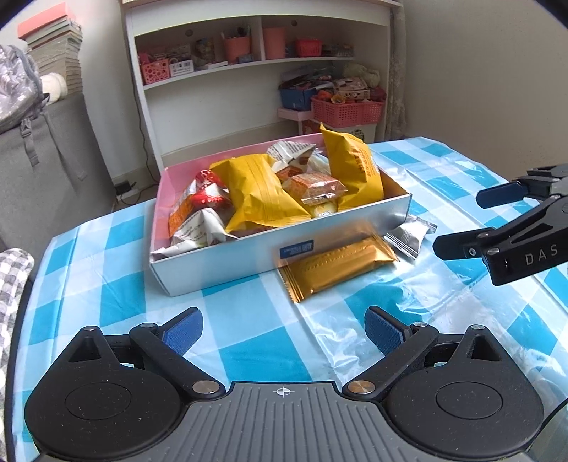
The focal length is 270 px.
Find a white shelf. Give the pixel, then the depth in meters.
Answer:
(249, 64), 0.851 meters

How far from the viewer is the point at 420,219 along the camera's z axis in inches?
10.24

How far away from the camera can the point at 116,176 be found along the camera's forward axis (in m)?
0.982

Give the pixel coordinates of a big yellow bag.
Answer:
[259, 192]

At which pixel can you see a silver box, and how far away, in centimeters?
(284, 238), 22.3 centimeters

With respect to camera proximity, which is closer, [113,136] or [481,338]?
[481,338]

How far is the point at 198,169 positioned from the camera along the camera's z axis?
35.1 centimetres

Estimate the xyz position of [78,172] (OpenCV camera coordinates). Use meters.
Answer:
(-0.539, -0.192, 0.520)

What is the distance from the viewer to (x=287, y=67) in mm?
1101

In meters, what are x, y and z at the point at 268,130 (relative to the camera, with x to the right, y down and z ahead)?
(-0.085, -0.598, 1.281)

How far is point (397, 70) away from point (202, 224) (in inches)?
44.62

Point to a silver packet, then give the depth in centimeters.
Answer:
(408,236), 24.0 centimeters

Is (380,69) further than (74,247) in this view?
Yes

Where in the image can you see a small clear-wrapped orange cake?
[316,187]

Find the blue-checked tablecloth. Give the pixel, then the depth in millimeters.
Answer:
(249,355), 185 millimeters

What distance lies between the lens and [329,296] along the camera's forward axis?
0.221m

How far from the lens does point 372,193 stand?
0.253 m

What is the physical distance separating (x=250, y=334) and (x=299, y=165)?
205mm

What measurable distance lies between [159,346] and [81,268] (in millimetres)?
270

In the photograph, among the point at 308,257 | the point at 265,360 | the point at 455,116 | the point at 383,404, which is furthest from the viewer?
the point at 455,116

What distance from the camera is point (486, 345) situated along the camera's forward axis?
0.069 m

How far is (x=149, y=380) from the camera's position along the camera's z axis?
58 millimetres

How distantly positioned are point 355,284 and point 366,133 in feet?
3.522
